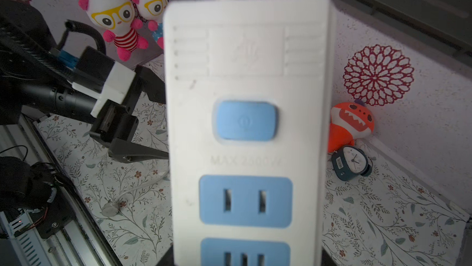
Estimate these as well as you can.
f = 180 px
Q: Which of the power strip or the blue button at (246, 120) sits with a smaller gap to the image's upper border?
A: The power strip
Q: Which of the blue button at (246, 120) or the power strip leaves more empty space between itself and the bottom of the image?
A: The power strip
